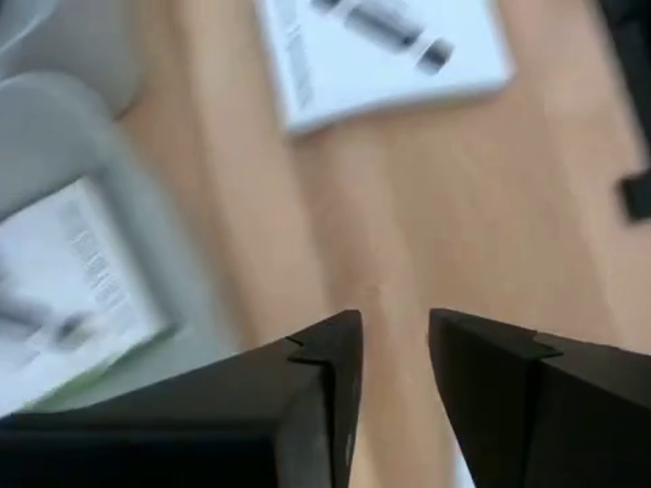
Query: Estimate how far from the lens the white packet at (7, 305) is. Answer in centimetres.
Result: It's roughly 21.3 centimetres from the lens.
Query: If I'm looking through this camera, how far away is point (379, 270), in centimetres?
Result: 22.1 centimetres from the camera.
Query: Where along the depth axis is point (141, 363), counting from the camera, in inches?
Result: Roughly 8.5 inches.
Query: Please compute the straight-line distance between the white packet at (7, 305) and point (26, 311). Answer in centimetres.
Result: 0.9 centimetres or so.
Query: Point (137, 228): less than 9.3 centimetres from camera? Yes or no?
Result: no
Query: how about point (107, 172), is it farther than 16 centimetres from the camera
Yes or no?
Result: yes
